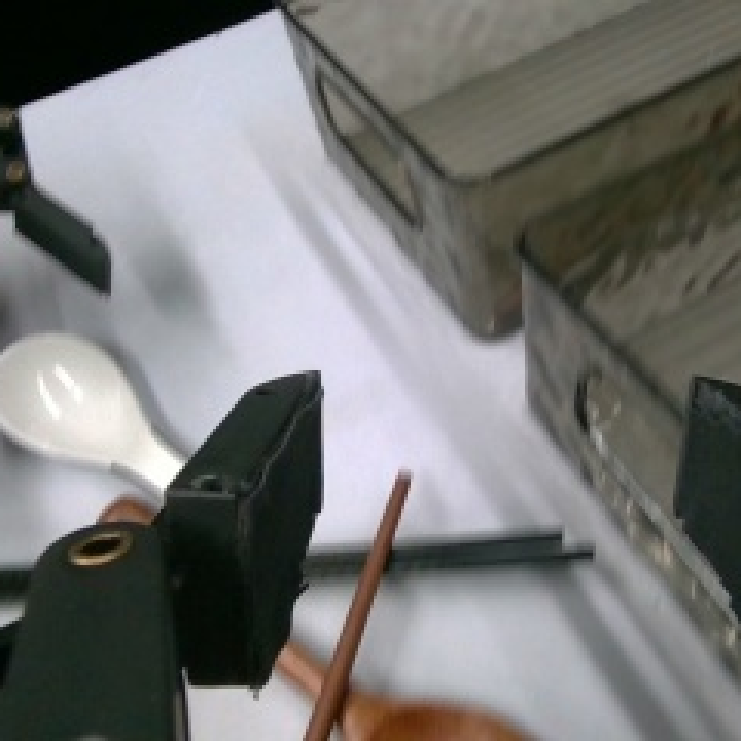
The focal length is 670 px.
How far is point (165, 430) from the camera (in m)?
0.249
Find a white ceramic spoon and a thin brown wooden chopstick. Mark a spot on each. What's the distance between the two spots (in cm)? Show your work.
White ceramic spoon: pixel (60, 393), depth ≈ 24.6 cm
Thin brown wooden chopstick: pixel (328, 705), depth ≈ 17.4 cm
Offset in the image plane ≈ 13.5 cm
Depth offset = 24.6 − 17.4 = 7.2 cm
Distance = √(offset in the image plane² + depth offset²) = √(13.5² + 7.2²) = 15.3 cm
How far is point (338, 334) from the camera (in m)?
0.263
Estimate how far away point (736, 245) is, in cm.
23.5
